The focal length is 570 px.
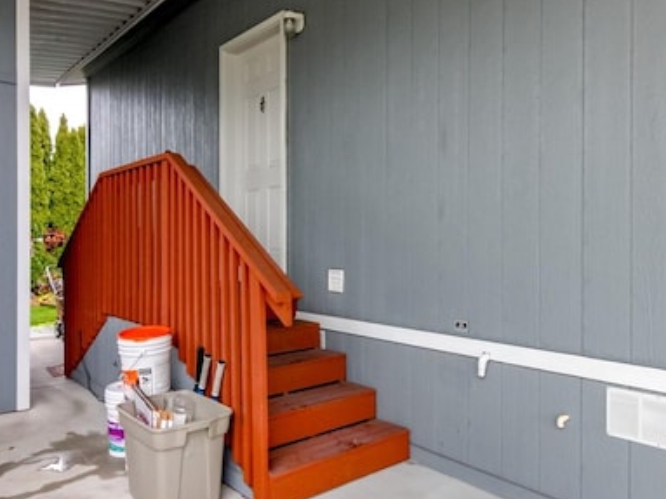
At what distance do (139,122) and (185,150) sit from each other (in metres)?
1.27

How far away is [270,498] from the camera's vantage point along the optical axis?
258cm

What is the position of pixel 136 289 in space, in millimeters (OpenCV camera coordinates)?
(-1366, 281, 3873)

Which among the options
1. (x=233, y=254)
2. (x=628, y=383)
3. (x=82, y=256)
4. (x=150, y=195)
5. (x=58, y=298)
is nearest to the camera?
(x=628, y=383)

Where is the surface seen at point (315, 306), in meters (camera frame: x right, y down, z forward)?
(-0.13, 0.41, 3.95)

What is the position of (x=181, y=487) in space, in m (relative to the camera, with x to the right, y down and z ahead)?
(-0.69, 1.09, 2.50)

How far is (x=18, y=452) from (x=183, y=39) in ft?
13.3

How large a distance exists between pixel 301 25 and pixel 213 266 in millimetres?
2024

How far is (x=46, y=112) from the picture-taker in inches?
402

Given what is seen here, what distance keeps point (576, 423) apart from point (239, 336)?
1620 mm

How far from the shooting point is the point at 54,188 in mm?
9882

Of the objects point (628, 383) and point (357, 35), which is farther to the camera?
point (357, 35)

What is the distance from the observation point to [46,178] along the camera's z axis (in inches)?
388

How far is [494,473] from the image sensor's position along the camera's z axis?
285 centimetres

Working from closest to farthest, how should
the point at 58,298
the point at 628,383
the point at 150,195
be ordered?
the point at 628,383 → the point at 150,195 → the point at 58,298

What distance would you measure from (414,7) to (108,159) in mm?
5195

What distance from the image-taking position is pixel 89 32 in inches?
246

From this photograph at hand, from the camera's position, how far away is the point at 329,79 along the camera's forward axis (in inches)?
154

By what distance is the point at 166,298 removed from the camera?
3513 millimetres

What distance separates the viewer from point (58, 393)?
4626 millimetres

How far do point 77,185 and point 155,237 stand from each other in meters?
7.42

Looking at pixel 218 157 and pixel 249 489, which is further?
pixel 218 157

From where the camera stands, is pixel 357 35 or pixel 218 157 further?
pixel 218 157
